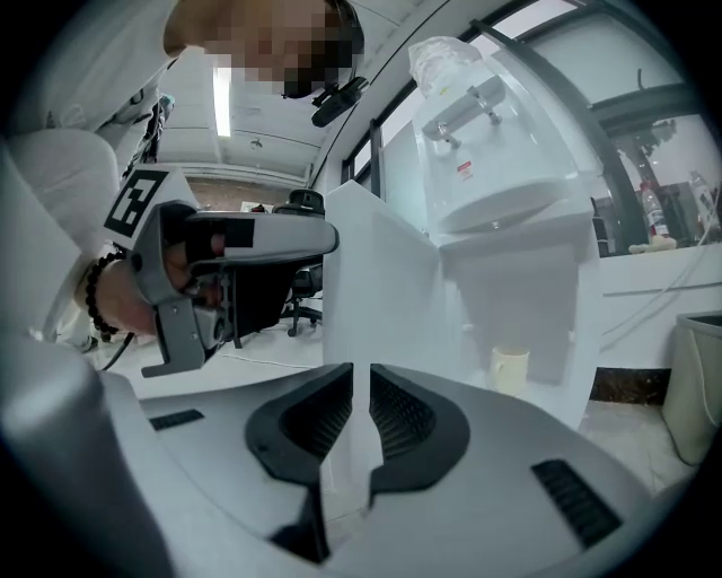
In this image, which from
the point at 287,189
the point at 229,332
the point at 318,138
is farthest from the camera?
the point at 287,189

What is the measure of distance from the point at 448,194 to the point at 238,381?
848mm

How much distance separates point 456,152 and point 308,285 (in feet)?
3.989

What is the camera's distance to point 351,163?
2.591 meters

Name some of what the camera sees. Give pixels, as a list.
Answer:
- pale cup (509, 369)
- water dispenser (496, 148)

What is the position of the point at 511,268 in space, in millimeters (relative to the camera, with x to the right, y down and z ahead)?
(273, -24, 242)

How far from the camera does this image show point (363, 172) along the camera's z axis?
1967mm

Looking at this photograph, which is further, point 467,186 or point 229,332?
point 467,186

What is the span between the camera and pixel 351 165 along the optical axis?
260.1 cm

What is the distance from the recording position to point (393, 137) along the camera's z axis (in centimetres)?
155.9

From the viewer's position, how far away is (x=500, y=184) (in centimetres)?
23.1

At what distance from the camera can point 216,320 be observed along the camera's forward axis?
0.310 feet

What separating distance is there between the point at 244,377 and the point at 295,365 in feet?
0.708

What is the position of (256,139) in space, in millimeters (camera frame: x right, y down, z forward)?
(-1773, -2490, 2195)

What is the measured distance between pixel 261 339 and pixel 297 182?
3.207 metres

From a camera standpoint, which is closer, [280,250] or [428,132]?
[280,250]

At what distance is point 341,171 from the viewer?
2.639 m

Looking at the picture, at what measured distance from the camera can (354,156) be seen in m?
2.470
